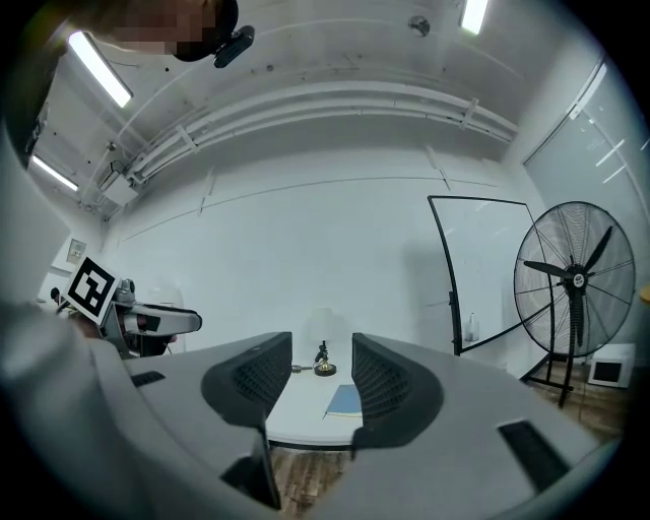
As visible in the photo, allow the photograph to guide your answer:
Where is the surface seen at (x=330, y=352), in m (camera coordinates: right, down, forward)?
(0.032, 0.630, 0.898)

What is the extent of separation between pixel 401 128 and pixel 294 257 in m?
2.083

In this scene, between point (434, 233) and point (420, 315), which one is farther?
point (434, 233)

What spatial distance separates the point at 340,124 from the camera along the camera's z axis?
1610 millimetres

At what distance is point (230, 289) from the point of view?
3.581 ft

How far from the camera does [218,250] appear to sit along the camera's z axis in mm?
1212

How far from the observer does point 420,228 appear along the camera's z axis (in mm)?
1086

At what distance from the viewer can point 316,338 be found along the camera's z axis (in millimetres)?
773

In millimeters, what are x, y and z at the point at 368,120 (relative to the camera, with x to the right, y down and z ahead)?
(560, -1790, 1593)

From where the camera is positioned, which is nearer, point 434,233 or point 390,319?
point 390,319

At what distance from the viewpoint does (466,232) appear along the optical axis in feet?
2.393

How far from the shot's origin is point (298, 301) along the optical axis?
40.20 inches

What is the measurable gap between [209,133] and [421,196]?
237.0 cm

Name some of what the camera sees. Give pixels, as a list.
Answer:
- notebook (345, 401)

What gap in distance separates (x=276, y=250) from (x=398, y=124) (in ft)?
7.225

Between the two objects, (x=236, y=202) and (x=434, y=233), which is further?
(x=236, y=202)

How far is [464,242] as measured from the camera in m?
0.714

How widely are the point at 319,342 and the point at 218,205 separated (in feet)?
5.266
